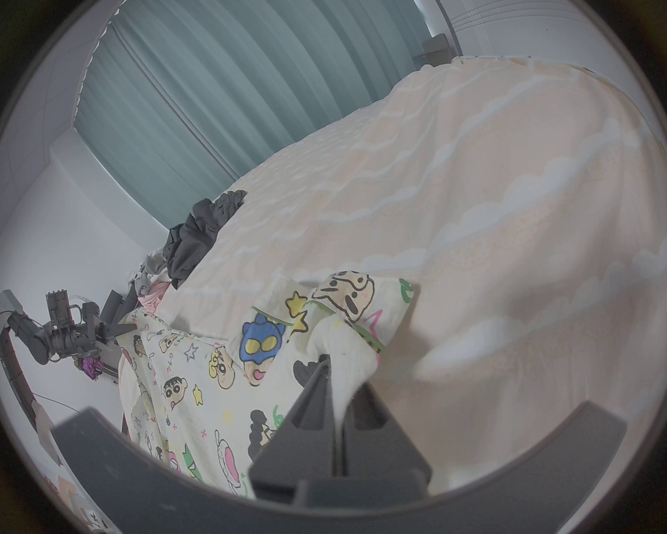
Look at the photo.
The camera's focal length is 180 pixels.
1. Which object lies further away from the lens, the spot at pixel 208,189 or the spot at pixel 290,242?
A: the spot at pixel 290,242 B: the spot at pixel 208,189
B
2. Which object lies further away from the lens, the spot at pixel 478,301 or the spot at pixel 213,260?
A: the spot at pixel 478,301 B: the spot at pixel 213,260
B
3. Which object lies further away from the lens, the spot at pixel 443,269 or the spot at pixel 261,347?
A: the spot at pixel 443,269 B: the spot at pixel 261,347
B
4. How far does the camera sit from the spot at pixel 484,170?
A: 83 millimetres B: 38 millimetres C: 17 millimetres
A
